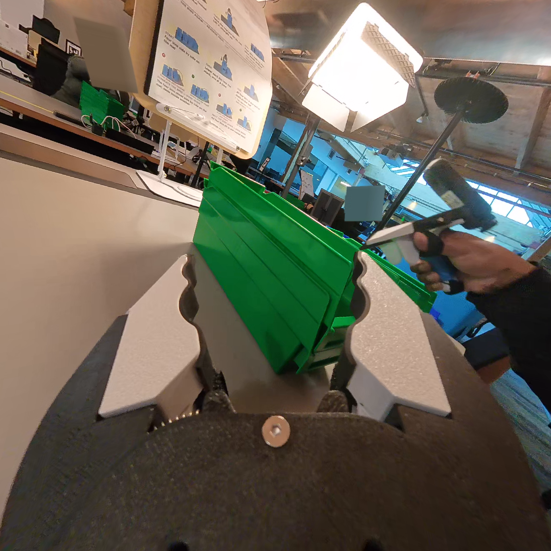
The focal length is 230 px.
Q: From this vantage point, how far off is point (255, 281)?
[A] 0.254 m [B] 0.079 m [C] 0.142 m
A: A
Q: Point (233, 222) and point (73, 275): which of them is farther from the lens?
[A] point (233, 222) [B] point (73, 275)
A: A
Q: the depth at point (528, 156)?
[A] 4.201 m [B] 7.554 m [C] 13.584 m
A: A
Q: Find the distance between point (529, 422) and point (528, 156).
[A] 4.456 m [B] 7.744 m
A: A
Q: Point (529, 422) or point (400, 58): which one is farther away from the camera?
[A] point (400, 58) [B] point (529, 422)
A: B
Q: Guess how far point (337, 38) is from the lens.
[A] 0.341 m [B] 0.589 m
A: B
